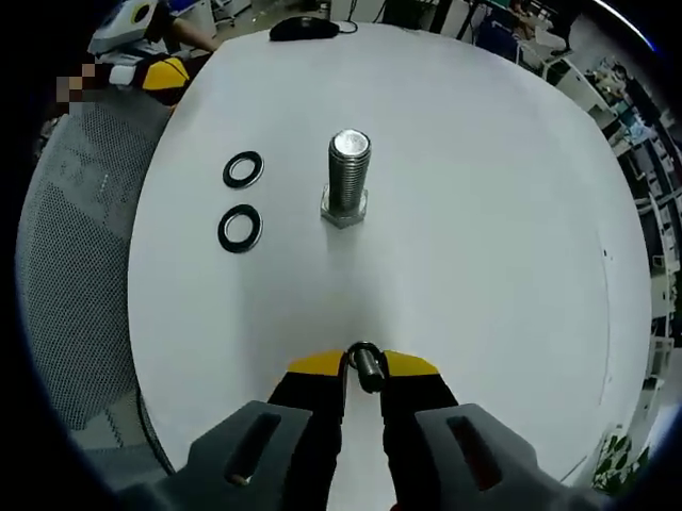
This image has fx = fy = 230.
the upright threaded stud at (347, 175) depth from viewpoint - 10.2cm.
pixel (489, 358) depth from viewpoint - 13.7cm.
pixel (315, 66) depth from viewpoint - 20.0cm.
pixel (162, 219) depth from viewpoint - 14.2cm.
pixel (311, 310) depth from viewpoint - 13.7cm.
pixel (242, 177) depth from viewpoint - 15.4cm.
